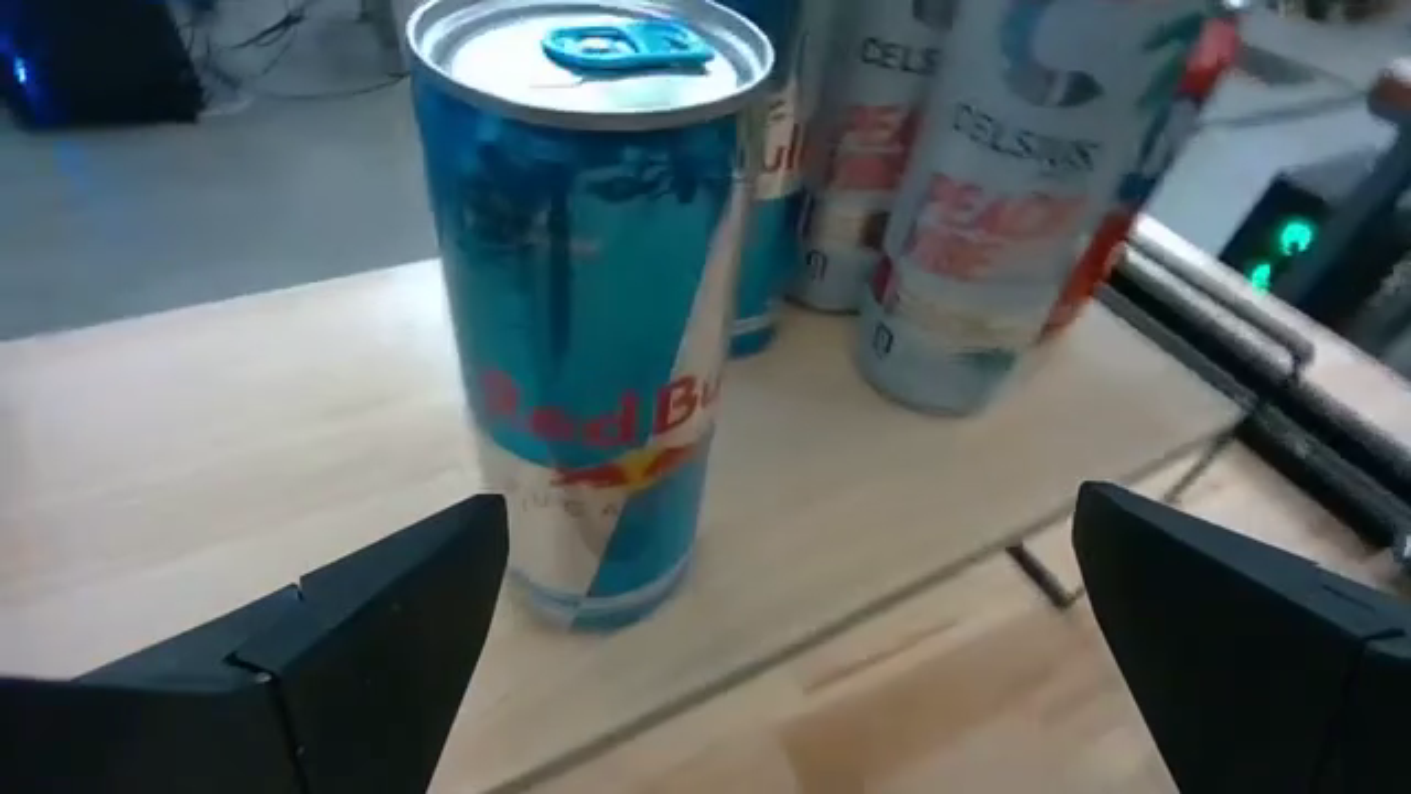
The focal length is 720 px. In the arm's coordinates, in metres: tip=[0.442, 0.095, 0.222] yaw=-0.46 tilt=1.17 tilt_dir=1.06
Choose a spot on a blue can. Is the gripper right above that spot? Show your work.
Blue can: pixel (772, 243)
Spot straight below the gripper: (708, 743)
Gap right in the picture: about 0.012 m
Gap up in the picture: about 0.133 m
Picture right, in the arm's axes = (cos(yaw), sin(yaw)) = (cos(-0.46), sin(-0.46)) = (0.896, -0.444)
Picture up, in the arm's axes = (-sin(yaw), cos(yaw)) = (0.444, 0.896)
Move = gap right * picture right + gap up * picture up = 0.012 * (0.896, -0.444) + 0.133 * (0.444, 0.896) = (0.070, 0.114) m
Goal = tip + move = (0.442, 0.095) + (0.070, 0.114) = (0.512, 0.209) m
Length of the move = sqrt(0.070^2 + 0.114^2) = 0.134 m
Lined up (within 0.02 m)? 0.134 >= 0.02, so no
